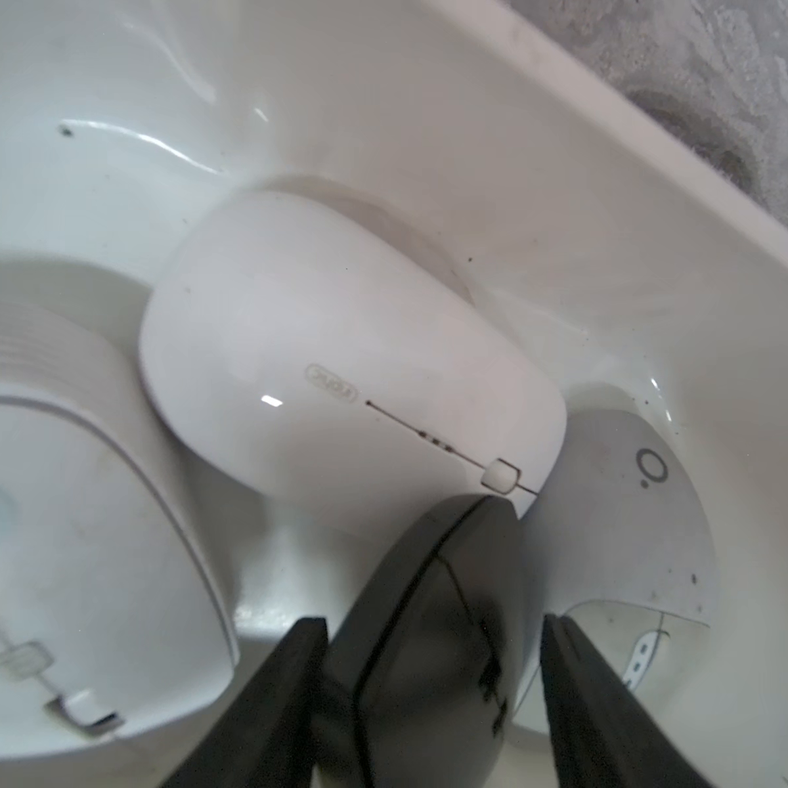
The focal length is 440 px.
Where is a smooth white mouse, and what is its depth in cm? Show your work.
Location: (330, 375)
Edges: (275, 496), (425, 271)
Apparent size = sqrt((425 - 275)^2 + (496 - 271)^2) = 270 px
Actual size ≈ 5.6 cm
Distance = focal length * actual size / apparent size = 440 * 5.6 / 270 = 9.1 cm
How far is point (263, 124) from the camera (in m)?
0.098
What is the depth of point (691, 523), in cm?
13.3
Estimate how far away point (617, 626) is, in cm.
12.5
